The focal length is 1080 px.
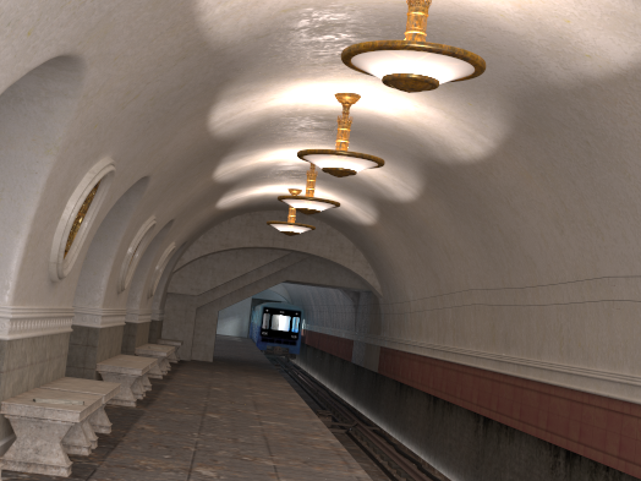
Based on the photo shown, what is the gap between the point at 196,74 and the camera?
960 cm

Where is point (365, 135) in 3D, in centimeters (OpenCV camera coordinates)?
(60, -143, 1488)

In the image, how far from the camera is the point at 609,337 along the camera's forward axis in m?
11.4

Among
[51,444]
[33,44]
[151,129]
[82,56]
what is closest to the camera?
[33,44]

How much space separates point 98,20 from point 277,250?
70.0ft

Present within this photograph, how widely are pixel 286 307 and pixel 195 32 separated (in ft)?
150

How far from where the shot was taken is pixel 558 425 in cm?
1288

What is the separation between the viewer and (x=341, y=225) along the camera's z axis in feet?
84.2

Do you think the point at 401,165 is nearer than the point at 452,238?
Yes

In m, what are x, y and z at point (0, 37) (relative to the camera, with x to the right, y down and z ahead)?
(-1.57, -1.00, 5.20)

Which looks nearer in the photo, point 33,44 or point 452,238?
point 33,44

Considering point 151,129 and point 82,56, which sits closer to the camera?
point 82,56

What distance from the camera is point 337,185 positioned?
20.3 metres

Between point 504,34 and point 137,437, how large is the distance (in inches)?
210

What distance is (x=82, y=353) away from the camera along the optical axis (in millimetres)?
13905

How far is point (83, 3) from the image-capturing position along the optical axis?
19.5ft

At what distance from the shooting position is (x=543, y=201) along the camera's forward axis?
12220 millimetres

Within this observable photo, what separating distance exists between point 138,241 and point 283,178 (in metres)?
5.59

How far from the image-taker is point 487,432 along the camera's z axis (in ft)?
54.1

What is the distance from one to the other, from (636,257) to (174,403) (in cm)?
734

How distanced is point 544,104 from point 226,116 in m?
3.96

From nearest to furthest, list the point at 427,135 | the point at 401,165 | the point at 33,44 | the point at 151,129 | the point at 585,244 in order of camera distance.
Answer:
the point at 33,44, the point at 151,129, the point at 585,244, the point at 427,135, the point at 401,165

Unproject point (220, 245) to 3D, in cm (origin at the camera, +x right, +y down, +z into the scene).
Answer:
(-246, 12, 2667)
